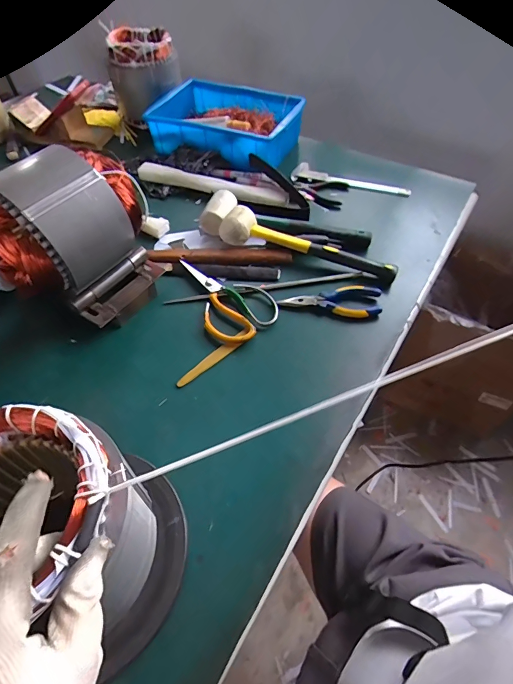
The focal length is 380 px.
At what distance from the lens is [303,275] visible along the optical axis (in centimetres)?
62.8

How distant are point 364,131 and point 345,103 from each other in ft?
0.33

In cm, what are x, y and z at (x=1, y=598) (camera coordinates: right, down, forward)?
(-11.7, 11.7, 17.6)

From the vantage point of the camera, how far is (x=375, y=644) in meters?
0.40

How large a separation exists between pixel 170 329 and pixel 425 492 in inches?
39.25

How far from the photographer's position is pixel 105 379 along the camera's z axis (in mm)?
491

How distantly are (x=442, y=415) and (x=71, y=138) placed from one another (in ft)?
4.22

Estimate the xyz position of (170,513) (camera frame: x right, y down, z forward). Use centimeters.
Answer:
(-8.6, 17.1, 38.3)

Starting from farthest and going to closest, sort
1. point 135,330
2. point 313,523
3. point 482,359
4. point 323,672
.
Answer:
point 482,359
point 313,523
point 135,330
point 323,672

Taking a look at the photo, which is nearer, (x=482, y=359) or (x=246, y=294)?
(x=246, y=294)

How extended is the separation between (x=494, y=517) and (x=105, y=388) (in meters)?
1.18

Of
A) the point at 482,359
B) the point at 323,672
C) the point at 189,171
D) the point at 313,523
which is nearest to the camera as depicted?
the point at 323,672

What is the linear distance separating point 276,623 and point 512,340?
2.984 ft

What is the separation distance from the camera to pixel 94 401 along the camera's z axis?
0.47 m

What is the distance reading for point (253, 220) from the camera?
0.63 meters

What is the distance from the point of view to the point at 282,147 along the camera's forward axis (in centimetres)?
78.6

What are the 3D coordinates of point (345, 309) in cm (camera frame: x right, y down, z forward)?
(12.9, -4.7, 55.7)

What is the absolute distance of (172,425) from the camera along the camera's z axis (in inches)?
18.18

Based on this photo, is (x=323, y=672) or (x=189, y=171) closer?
(x=323, y=672)

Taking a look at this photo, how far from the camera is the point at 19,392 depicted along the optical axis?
0.48m

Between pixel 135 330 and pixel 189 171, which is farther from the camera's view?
pixel 189 171

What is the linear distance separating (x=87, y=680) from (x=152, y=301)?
1.497 feet

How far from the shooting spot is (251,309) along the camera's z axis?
560 mm
